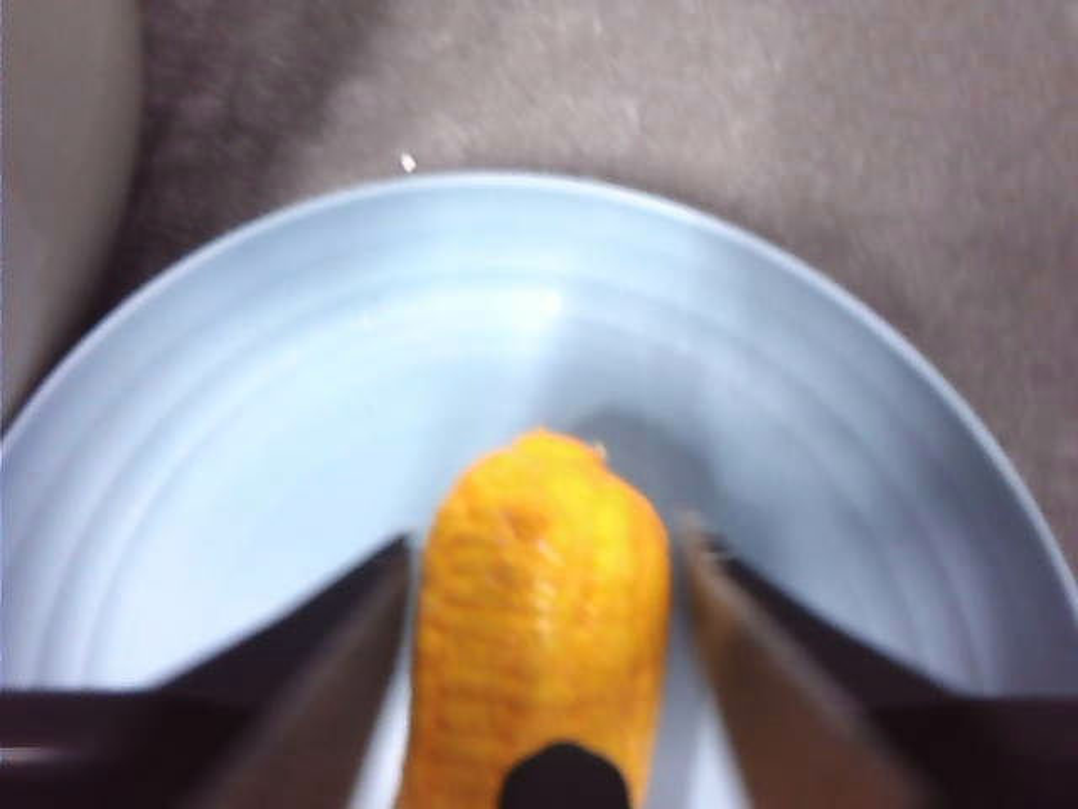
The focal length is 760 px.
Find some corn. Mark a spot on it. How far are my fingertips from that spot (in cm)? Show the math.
Where the fingertips would meet: at (551, 548), depth: about 13.4 cm
Corn: at (539, 626), depth: about 10.2 cm
Forward = object depth - fingertip depth = 10.2 - 13.4 = -3.2 cm
Right of the fingertips: about -0.2 cm
Down from the fingertips: about 0.4 cm
Distance = sqrt(forward^2 + right^2 + down^2) = sqrt((-3.2)^2 + (-0.2)^2 + 0.4^2) = 3.2 cm
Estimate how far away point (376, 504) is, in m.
0.151
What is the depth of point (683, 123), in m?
0.161
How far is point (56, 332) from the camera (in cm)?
14.5
